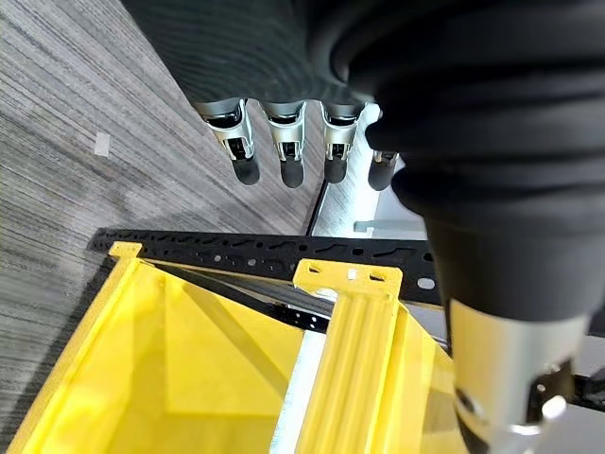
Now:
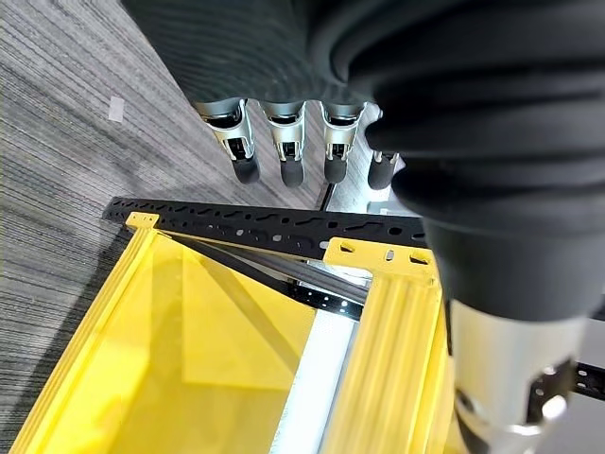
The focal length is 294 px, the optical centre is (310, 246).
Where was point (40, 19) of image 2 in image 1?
[29, 65]
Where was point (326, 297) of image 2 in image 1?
[314, 318]
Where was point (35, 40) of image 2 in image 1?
[24, 84]
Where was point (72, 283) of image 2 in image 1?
[54, 315]
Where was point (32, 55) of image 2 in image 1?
[21, 97]
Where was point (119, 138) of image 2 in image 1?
[105, 171]
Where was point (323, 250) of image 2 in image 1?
[293, 271]
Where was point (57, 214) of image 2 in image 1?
[41, 247]
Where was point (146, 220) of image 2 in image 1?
[129, 250]
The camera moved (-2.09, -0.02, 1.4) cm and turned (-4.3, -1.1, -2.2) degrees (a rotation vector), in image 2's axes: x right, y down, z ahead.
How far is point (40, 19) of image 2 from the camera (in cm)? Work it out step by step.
In image 1: (29, 65)
Lens distortion: too large to triangulate
Estimated depth: about 39.7 cm
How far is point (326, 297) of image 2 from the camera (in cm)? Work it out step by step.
In image 1: (314, 318)
Lens distortion: small
Without the rotation = (314, 318) rotated by (4.3, 1.1, 2.2) degrees = (317, 295)
Parallax in x = 317 - 326 = -9 px, too small to triangulate
Estimated depth: about 67.1 cm
